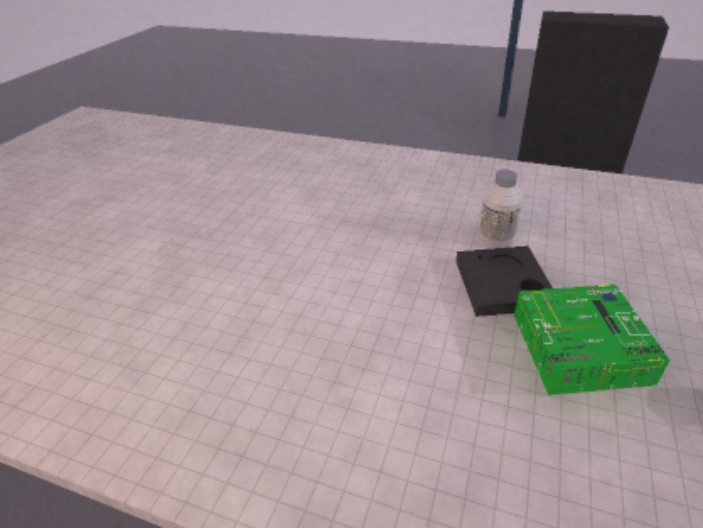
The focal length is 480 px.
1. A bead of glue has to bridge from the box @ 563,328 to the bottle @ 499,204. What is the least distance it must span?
Roughly 138 millimeters
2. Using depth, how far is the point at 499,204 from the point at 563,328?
Roughly 208 millimeters
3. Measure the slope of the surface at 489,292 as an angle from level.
Roughly 0°
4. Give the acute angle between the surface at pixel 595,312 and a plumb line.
Roughly 90°
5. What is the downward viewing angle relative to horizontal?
Roughly 40°
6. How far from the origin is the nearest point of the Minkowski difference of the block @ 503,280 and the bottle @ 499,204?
Roughly 22 millimeters
